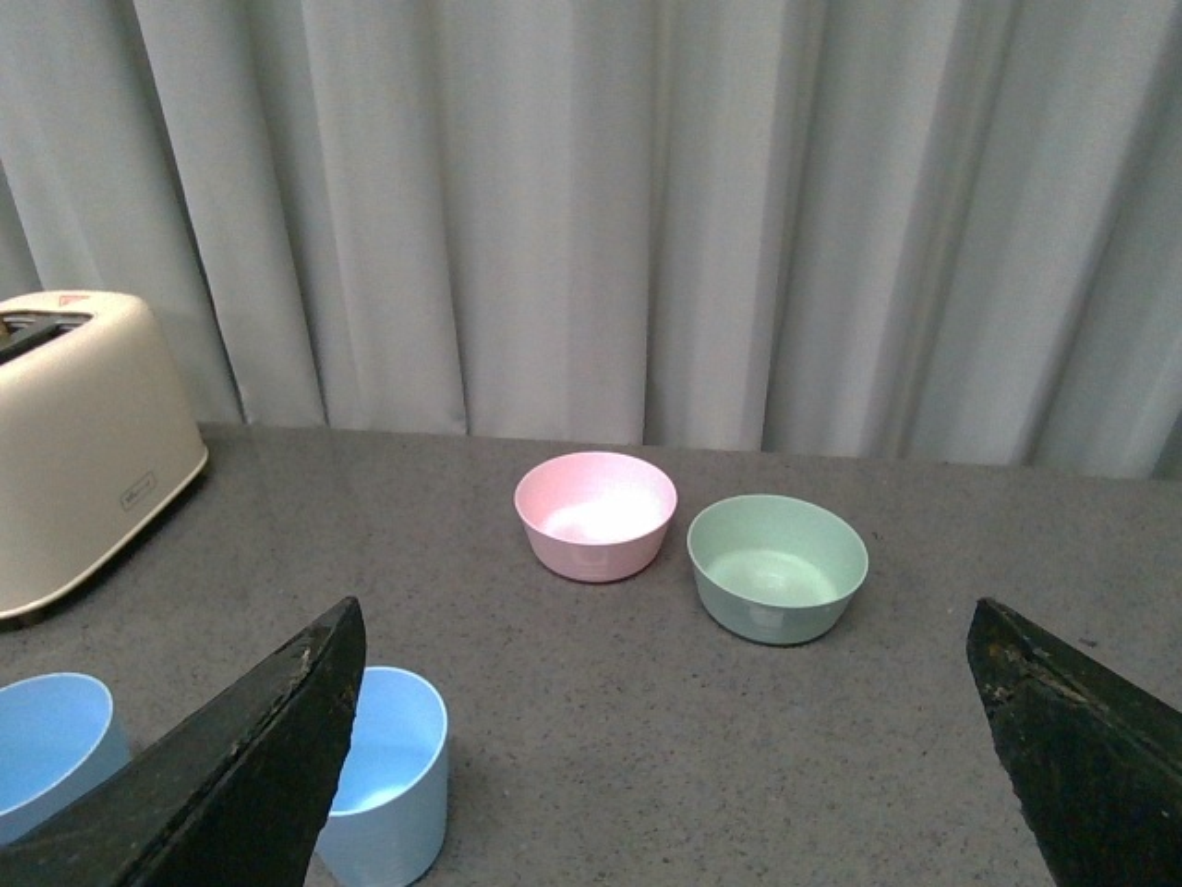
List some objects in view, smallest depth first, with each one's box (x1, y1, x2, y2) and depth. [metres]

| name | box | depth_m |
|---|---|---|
| light blue cup | [316, 667, 449, 887] | 0.302 |
| light blue cup | [0, 673, 129, 846] | 0.356 |
| cream toaster | [0, 292, 207, 619] | 0.523 |
| green bowl | [687, 495, 868, 645] | 0.532 |
| pink bowl | [515, 451, 676, 582] | 0.593 |
| gray curtain | [0, 0, 1182, 477] | 0.606 |

